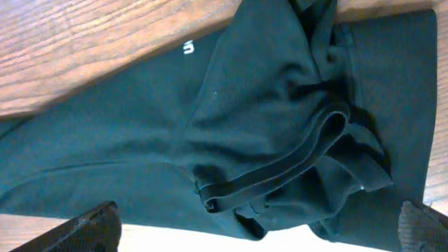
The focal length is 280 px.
whats the distance gripper tips -> the black garment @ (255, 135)
Use centimetres. Tell me briefly.

About 15.6 centimetres from the black garment.

